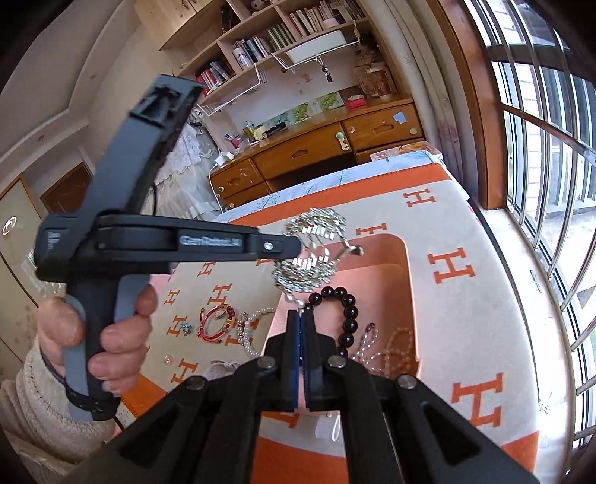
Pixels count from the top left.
- For this photo, is the point at x=453, y=276 or the point at x=316, y=280 closer to the camera?
[A] the point at x=453, y=276
[B] the point at x=316, y=280
- B
- What's the 3D distance the point at x=453, y=276 to the point at x=316, y=280?
[A] 38.1 cm
[B] 24.3 cm
[C] 15.5 cm
- C
- Let me know the depth of the point at x=263, y=95.
[A] 264.3 cm
[B] 28.7 cm
[C] 60.2 cm
[D] 126.1 cm
- D
